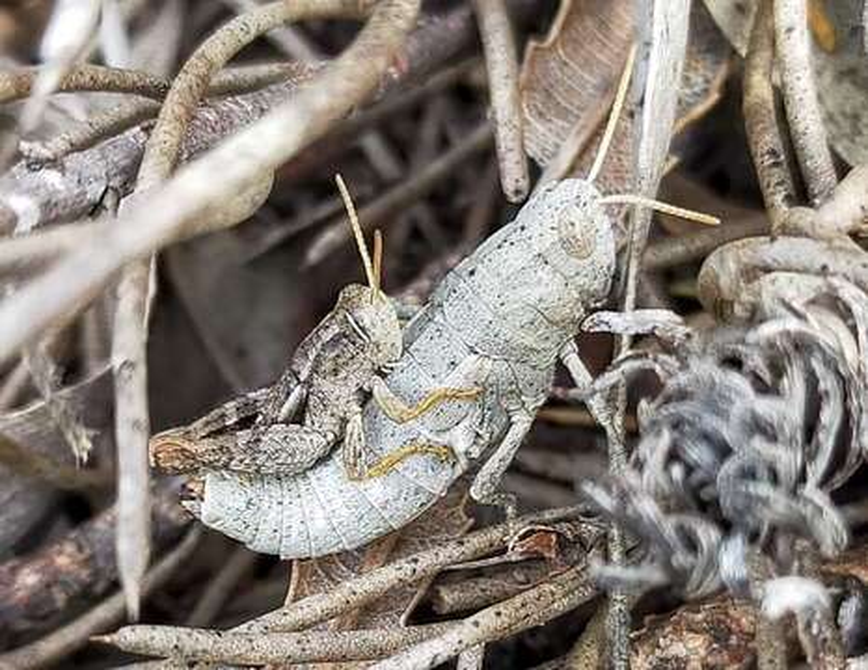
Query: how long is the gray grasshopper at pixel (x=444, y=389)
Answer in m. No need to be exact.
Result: 0.03 metres.
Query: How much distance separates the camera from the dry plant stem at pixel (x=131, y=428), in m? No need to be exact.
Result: 0.09 metres.
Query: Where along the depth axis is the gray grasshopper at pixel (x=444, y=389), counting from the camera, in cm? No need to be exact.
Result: 12 centimetres.
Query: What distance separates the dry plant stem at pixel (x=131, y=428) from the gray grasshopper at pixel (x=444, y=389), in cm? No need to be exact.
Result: 3 centimetres.
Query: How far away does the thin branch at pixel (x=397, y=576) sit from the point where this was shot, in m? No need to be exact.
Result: 0.11 metres.
